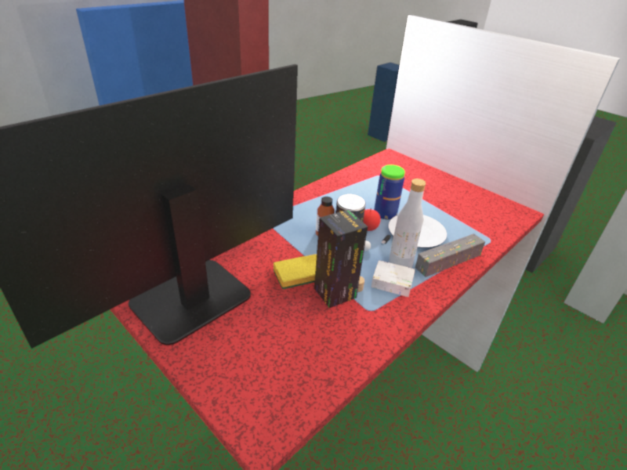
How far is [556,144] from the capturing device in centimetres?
121.1

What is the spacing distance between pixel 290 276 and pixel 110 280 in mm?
375

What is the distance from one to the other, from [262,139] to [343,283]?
1.126 ft

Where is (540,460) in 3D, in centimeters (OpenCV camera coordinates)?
(77.2, 76.9, 147.7)

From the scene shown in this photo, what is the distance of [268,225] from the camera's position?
1.01 m

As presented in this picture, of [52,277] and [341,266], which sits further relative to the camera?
[341,266]

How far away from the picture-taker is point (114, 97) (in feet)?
8.45

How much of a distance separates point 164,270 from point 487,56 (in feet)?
3.48

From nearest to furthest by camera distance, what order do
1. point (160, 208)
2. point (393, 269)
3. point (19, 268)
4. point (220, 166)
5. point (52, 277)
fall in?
point (19, 268), point (52, 277), point (160, 208), point (220, 166), point (393, 269)

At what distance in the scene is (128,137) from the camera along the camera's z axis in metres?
0.67

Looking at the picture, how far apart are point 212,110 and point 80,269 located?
34.6 cm

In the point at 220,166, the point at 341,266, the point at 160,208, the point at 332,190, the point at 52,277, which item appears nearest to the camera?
the point at 52,277

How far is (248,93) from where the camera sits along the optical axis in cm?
79.8

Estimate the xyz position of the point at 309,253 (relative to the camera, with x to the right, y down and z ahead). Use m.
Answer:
(-0.009, 0.046, 1.094)

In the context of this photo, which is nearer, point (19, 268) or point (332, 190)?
point (19, 268)

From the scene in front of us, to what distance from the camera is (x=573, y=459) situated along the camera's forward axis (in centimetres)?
148.8

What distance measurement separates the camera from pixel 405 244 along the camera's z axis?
101.0 centimetres

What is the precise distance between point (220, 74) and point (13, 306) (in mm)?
1632

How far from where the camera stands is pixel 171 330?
86.2cm

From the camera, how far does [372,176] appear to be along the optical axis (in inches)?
56.80

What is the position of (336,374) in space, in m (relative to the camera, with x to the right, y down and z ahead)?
(0.043, 0.260, 0.812)

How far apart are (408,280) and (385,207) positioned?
282 millimetres

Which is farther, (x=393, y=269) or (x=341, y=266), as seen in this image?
(x=393, y=269)
